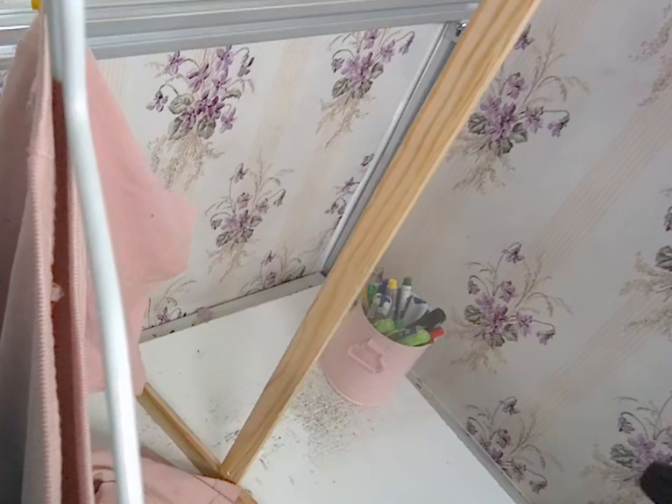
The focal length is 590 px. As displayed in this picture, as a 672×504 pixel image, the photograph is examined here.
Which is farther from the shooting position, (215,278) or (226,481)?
(215,278)

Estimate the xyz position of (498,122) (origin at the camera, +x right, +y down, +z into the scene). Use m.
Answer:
(0.170, -0.137, 0.796)

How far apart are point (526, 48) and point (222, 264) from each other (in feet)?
1.330

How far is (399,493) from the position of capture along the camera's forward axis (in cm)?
71.4

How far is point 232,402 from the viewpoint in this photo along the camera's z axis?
698 millimetres

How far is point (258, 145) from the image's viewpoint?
2.276 ft

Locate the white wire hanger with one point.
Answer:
(84, 152)

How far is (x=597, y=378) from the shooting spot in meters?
0.778

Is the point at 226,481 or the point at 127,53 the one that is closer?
the point at 127,53

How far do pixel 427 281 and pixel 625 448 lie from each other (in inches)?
11.00

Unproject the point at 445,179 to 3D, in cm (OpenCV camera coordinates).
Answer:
(12.5, -8.4, 85.2)

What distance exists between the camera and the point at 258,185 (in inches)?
29.26

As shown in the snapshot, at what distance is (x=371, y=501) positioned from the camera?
0.687 m

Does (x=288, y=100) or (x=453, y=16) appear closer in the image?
(x=288, y=100)

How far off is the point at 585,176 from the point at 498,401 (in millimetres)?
284

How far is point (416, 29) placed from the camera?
0.745 metres

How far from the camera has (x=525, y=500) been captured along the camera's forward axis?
0.861 meters
